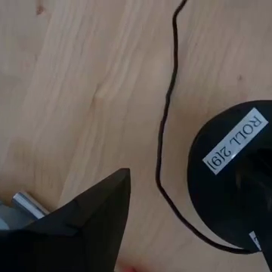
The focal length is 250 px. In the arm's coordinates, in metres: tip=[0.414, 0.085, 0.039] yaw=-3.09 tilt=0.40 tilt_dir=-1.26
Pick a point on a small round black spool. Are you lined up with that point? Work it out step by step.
Small round black spool: at (265, 163)
Going straight down, the gripper lands at: (187, 180)
Offset right in the picture: about 0.033 m
Offset up in the picture: about 0.008 m
Picture right, in the arm's axes = (cos(yaw), sin(yaw)) = (cos(-3.09), sin(-3.09)) = (-0.999, -0.052)
Picture up, in the arm's axes = (-sin(yaw), cos(yaw)) = (0.052, -0.999)
Move = offset right * picture right + offset up * picture up = 0.033 * (-0.999, -0.052) + 0.008 * (0.052, -0.999) = (-0.033, -0.010) m
Target = tip + move = (0.414, 0.085) + (-0.033, -0.010) = (0.381, 0.075) m
Distance to move = sqrt((-0.033)^2 + (-0.010)^2) = 0.034 m
Lined up (within 0.02 m)? 0.034 >= 0.02, so no
